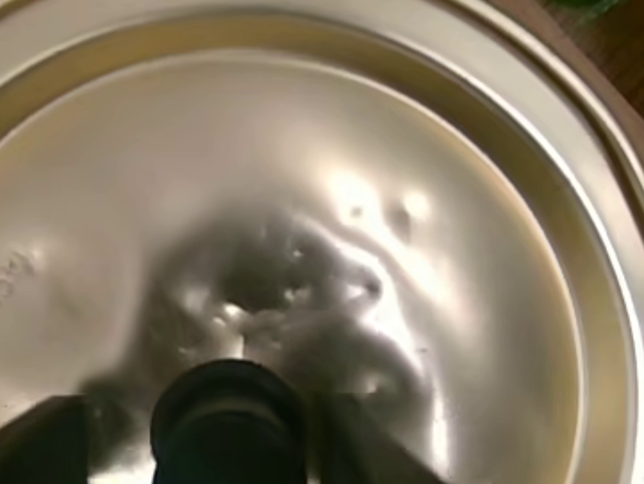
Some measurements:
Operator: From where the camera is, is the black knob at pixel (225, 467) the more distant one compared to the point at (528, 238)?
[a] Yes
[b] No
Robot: b
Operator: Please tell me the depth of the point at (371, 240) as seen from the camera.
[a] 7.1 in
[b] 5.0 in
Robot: b
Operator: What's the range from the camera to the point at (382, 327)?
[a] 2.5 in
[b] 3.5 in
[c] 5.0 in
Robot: c
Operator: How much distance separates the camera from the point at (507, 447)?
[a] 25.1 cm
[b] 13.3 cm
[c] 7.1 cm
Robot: b
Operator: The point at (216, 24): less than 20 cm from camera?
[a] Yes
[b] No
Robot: a
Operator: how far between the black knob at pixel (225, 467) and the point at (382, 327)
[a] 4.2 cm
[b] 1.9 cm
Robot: a
